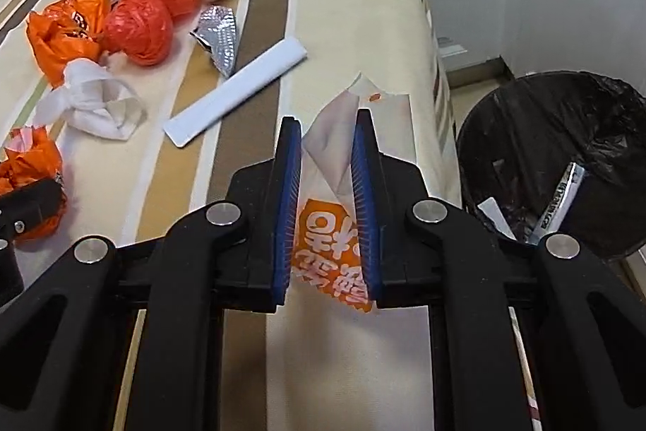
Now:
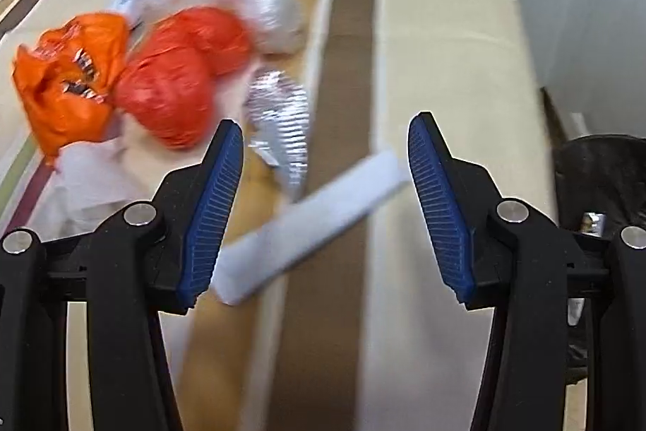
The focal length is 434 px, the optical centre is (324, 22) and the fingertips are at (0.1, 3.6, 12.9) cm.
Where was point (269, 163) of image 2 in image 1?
[211, 57]
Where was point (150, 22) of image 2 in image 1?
out of view
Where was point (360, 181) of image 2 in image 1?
[272, 56]
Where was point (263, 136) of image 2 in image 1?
[205, 40]
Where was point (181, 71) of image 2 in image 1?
[146, 5]
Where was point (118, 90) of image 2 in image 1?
[104, 29]
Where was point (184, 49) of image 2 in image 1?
out of view
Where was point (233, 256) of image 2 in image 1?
[184, 116]
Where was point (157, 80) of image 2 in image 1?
[129, 11]
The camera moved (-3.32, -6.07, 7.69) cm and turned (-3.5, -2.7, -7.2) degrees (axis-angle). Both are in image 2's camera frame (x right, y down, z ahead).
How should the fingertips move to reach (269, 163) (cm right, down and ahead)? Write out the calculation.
In image 1: (211, 57)
Lens distortion: small
Without the rotation = (211, 57) rotated by (3.5, 2.7, 7.2) degrees = (231, 17)
Disparity in y = 17 - 163 = -146 px
Pixels from centre = 17 - 22 = -5 px
Depth = (focal length * move down - pixels from centre * move ahead) / disparity = (434 * (-6.07) - (-5) * 7.69) / (-146) = (-2634.38 - (-38.45)) / (-146) = -2595.93 / (-146) = 17.8 cm
Right of the camera ~ -2.3 cm
Down from the camera ~ 6.0 cm
From the fingertips = (right, down, depth) - fingertips = (-2.3, 6.0, 17.8) - (0.1, 3.6, 12.9) = (-2.4, 2.4, 4.9) cm
Between the fingers? no
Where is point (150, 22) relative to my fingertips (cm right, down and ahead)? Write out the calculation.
In image 1: out of view, so can't triangulate
Depth by eye ~ 24.8 cm
Right of the camera ~ -10.5 cm
Down from the camera ~ 0.0 cm
From the fingertips = (right, down, depth) - fingertips = (-10.5, 0.0, 24.8) - (0.1, 3.6, 12.9) = (-10.6, -3.6, 11.9) cm
Between the fingers? no
